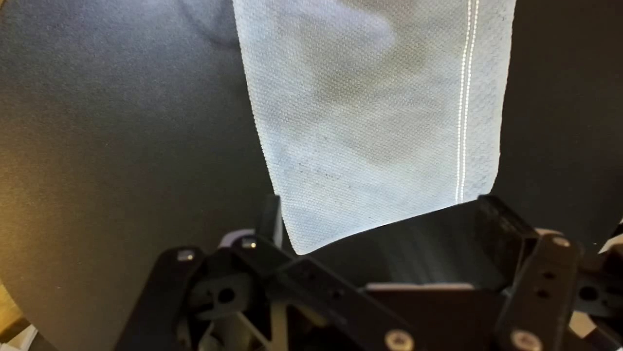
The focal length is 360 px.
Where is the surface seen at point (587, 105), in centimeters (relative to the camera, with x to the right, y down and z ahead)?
(40.1, -10.4, 52.4)

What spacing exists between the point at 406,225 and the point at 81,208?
46.2cm

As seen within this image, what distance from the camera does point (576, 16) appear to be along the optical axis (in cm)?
45.5

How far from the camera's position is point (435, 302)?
0.304 feet

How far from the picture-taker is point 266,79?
0.414 metres

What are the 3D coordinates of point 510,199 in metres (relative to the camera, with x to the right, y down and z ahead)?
(0.323, 0.038, 0.587)

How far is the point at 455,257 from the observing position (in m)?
0.635

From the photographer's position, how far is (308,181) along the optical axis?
1.634 feet

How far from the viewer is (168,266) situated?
0.338 feet

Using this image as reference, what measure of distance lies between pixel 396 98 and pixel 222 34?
225mm

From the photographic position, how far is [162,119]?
0.415m

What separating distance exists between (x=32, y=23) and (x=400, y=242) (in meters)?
0.548

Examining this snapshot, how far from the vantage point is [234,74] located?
40.7 cm

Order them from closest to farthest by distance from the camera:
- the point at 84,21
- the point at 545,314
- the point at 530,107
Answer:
the point at 545,314 → the point at 84,21 → the point at 530,107

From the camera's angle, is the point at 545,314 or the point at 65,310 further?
the point at 65,310

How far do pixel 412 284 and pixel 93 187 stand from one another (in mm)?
528

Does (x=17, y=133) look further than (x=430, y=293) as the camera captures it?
Yes

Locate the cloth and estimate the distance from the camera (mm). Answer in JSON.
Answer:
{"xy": [379, 122], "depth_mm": 476}
